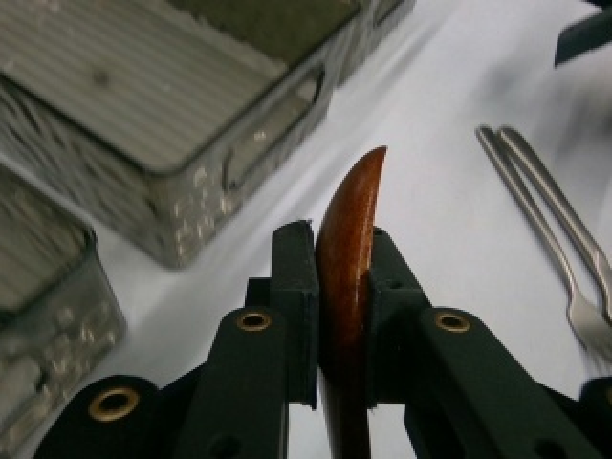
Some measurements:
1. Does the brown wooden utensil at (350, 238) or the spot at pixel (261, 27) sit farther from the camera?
spot at pixel (261, 27)
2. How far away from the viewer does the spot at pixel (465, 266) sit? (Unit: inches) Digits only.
9.4
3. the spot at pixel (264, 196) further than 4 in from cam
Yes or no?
Yes
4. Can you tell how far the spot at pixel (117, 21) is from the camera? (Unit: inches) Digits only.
11.4
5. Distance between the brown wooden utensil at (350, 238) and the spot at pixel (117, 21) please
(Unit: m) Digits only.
0.290
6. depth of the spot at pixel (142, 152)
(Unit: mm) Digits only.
236
